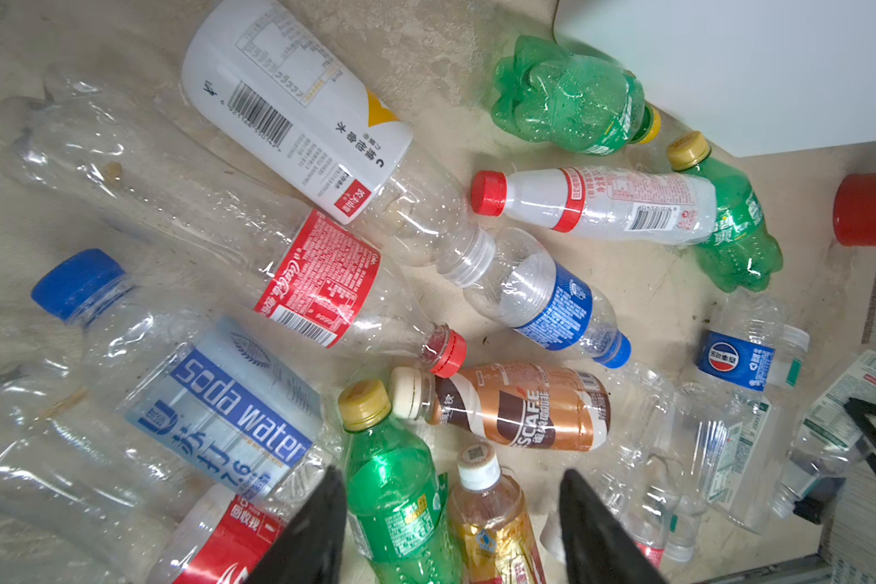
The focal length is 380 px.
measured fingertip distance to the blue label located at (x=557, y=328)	18.7 centimeters
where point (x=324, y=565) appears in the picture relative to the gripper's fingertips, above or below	below
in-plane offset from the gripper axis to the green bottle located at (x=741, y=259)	27.2 centimeters to the right; 6.0 centimeters down
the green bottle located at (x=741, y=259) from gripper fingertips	37.5 centimeters
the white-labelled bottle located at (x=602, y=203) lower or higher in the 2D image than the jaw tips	higher
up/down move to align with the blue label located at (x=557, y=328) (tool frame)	6.5 centimeters down
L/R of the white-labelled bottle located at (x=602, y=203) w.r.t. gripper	right
